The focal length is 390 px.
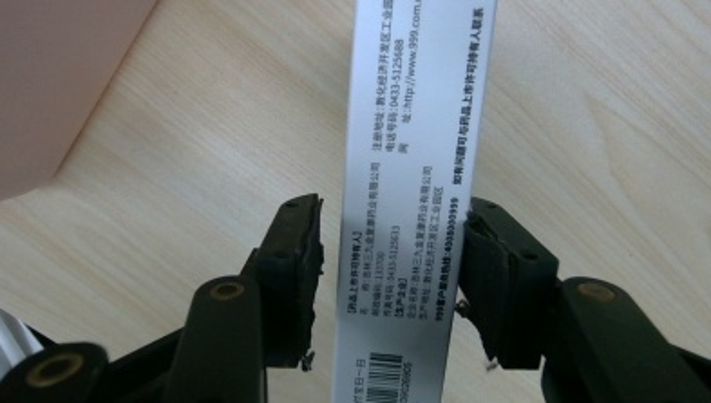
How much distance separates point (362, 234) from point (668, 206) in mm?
169

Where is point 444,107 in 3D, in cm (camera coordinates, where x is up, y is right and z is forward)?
(1.9, 1.8, 8.1)

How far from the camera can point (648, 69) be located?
6.57 inches

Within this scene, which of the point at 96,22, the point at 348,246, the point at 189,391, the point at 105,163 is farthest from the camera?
the point at 105,163

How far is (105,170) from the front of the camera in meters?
0.182

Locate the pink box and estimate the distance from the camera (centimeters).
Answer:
(31,73), 12.6 centimeters

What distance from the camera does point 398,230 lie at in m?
0.089

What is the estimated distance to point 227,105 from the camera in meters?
0.174

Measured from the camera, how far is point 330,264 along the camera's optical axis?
0.626 ft

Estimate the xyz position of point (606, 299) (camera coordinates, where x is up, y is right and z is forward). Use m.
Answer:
(-0.016, 0.042, 0.066)

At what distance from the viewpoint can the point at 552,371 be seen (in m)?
0.069

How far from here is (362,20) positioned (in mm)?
70

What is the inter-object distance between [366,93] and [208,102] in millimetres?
120

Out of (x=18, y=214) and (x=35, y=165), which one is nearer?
(x=35, y=165)

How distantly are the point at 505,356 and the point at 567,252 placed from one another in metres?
0.134

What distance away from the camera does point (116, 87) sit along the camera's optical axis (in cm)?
17.3

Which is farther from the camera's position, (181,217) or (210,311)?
(181,217)

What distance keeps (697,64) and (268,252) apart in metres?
0.197
